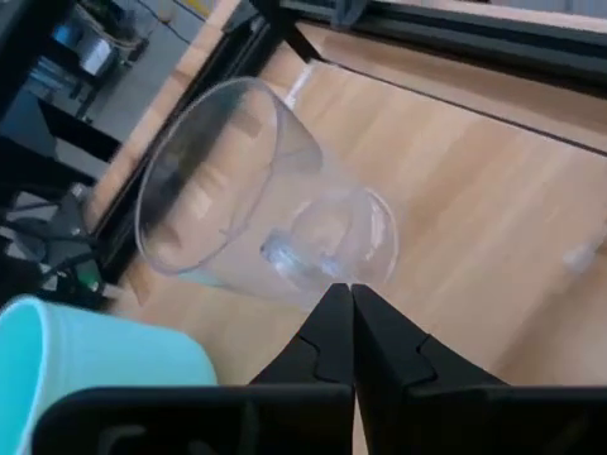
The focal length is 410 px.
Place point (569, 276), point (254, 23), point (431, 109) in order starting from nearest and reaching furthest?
1. point (569, 276)
2. point (431, 109)
3. point (254, 23)

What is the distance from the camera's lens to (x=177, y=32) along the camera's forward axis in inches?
111.71

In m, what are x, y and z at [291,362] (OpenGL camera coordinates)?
(-0.002, -0.021, -0.065)

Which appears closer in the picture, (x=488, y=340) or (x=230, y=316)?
(x=488, y=340)

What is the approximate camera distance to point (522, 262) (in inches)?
5.79

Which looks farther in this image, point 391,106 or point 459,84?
point 459,84

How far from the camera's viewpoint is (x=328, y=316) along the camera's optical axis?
0.271ft

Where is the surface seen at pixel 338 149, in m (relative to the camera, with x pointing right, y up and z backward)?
(0.019, 0.043, -0.227)

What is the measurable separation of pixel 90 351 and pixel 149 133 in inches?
14.80

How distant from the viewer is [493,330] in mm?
145

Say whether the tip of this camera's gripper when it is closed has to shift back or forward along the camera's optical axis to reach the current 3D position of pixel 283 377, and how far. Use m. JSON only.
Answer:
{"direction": "back", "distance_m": 0.049}

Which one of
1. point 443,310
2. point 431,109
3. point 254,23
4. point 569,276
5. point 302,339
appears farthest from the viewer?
point 254,23

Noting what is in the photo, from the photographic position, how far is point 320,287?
185 millimetres

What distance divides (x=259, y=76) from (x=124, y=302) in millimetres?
249

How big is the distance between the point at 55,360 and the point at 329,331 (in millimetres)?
121

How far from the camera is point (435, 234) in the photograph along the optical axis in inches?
6.79

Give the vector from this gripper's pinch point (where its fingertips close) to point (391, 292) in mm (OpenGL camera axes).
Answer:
(24, -9, -67)

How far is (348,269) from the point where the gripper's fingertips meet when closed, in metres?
0.079

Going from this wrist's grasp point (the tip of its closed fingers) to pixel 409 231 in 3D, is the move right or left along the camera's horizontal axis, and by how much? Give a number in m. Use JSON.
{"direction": "right", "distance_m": 0.033}

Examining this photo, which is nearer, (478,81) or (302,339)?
(302,339)

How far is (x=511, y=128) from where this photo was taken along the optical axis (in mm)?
168

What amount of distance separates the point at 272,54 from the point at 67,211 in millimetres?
325

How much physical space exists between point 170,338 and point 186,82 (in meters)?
0.359

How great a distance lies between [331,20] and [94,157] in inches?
41.99

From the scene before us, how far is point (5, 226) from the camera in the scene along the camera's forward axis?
385mm

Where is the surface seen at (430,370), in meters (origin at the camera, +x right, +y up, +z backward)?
(0.020, -0.022, -0.062)

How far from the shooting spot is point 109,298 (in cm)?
40.5
